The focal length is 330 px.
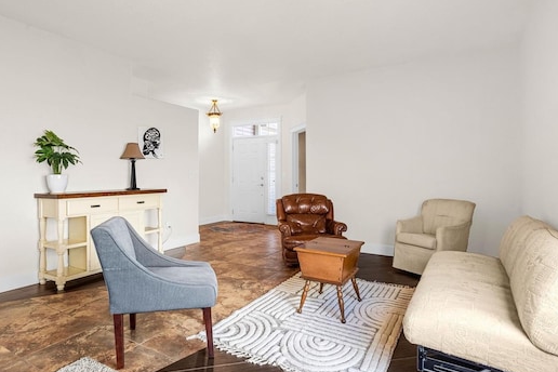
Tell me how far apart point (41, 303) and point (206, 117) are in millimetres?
5513

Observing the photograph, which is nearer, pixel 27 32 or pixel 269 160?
pixel 27 32

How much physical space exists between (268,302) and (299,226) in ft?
5.32

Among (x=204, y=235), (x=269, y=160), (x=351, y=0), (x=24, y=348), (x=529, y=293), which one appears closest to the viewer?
(x=529, y=293)

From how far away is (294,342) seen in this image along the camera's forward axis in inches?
88.3

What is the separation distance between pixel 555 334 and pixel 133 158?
4.13 meters

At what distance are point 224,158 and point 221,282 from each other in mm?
5036

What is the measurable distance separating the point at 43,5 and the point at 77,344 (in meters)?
2.92

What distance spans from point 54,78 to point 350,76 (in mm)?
3917

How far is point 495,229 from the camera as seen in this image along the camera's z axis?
13.7 ft

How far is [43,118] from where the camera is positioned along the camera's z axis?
337 cm

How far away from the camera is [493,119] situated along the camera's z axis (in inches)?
163

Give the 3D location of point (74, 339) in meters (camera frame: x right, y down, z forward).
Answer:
(-1.41, 1.05, 2.19)

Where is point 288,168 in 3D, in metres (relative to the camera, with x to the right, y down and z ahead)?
(0.18, -0.40, 7.13)

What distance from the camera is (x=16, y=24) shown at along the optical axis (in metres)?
3.10

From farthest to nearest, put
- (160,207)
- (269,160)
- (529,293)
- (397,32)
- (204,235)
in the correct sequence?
(269,160) → (204,235) → (160,207) → (397,32) → (529,293)

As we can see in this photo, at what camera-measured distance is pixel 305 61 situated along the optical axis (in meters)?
4.39

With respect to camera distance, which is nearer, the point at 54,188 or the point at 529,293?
the point at 529,293

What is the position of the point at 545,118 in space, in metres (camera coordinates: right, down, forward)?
(2.19, -0.56, 2.84)

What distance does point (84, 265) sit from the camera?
3461 mm

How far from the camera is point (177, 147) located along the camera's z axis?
508 centimetres

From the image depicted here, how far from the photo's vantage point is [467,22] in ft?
11.2

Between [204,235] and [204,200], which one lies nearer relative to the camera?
[204,235]
